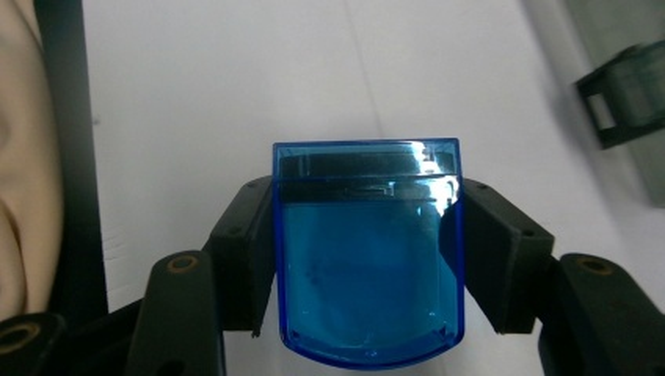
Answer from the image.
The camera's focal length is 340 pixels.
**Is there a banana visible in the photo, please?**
No, there isn't.

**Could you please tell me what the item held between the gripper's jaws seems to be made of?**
Translucent plastic

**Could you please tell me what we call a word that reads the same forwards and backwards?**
A palindrome

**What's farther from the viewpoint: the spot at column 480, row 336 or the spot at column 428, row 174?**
the spot at column 480, row 336

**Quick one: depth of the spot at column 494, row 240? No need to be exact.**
3 inches

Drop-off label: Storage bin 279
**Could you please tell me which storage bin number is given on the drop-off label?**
The drop-off label gives storage bin 279.

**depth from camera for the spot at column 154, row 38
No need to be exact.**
6 inches

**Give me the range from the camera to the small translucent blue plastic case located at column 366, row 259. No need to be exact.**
3 inches

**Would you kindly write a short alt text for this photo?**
Black gripper holding a translucent blue case

